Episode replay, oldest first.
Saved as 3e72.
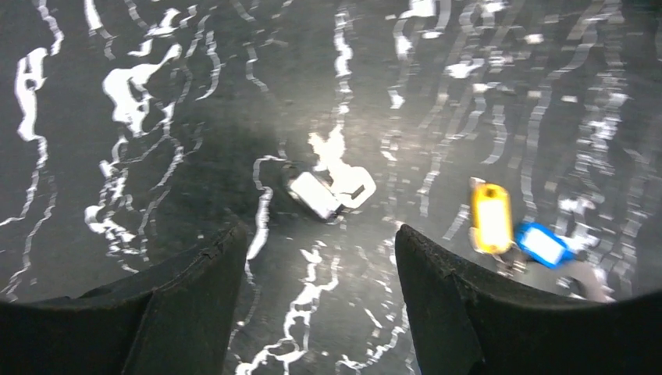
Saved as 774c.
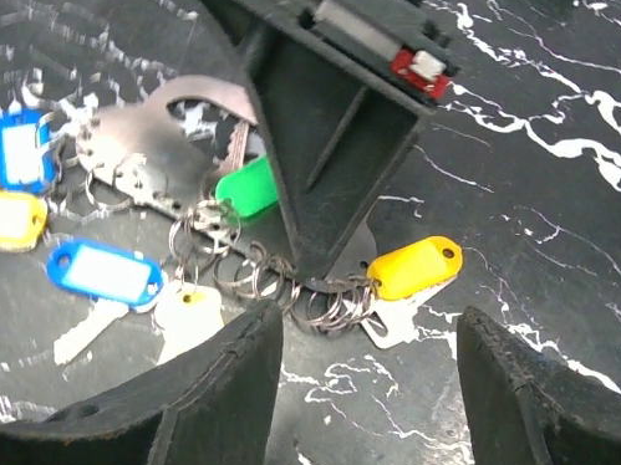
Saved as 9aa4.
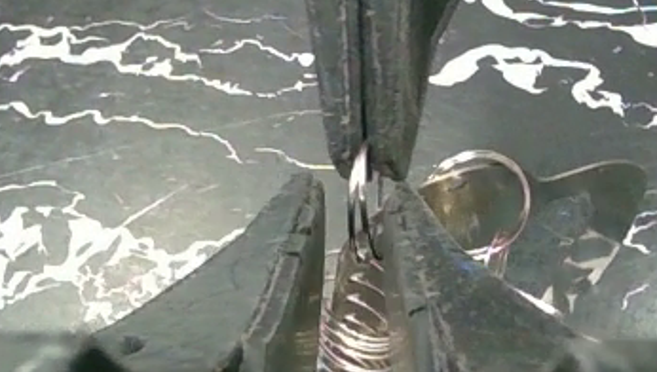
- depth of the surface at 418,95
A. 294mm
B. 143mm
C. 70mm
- B
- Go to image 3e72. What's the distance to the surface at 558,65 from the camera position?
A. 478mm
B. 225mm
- B
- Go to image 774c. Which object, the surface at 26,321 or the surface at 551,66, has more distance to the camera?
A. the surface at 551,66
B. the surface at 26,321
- A
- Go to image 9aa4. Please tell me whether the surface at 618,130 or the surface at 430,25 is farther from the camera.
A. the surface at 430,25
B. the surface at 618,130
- B
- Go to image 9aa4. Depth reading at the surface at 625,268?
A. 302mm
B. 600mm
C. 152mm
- A
